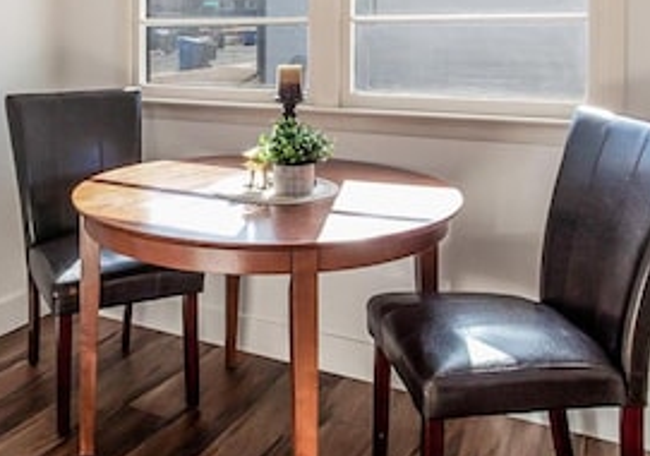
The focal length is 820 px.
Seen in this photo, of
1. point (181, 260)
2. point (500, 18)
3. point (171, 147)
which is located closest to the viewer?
point (181, 260)

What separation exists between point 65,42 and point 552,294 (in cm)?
214

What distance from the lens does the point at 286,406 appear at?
270cm

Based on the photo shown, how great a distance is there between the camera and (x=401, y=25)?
273cm

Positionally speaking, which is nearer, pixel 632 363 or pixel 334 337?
pixel 632 363

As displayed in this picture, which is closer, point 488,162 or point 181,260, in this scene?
point 181,260

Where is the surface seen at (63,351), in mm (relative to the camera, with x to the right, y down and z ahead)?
(-783, 366, 2424)

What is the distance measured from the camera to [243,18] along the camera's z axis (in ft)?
9.72

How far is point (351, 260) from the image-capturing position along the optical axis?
73.1 inches

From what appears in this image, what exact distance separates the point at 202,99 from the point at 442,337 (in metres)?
1.50

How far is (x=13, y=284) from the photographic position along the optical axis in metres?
3.21

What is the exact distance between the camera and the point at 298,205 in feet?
7.06

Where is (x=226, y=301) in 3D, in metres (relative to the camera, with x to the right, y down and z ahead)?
(-0.36, 0.26, 2.96)

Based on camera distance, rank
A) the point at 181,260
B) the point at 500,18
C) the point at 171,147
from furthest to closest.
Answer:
the point at 171,147 → the point at 500,18 → the point at 181,260

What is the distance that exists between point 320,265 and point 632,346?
70 centimetres

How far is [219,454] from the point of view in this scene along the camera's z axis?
239 centimetres

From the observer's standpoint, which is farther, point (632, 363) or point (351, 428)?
point (351, 428)

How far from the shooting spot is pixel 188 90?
3.08 metres

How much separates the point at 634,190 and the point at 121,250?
119 centimetres

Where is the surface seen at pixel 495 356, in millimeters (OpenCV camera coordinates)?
(356, 267, 1874)

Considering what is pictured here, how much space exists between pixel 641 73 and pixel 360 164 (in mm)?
876

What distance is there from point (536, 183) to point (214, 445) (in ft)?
4.04

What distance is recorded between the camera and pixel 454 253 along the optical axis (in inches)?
107
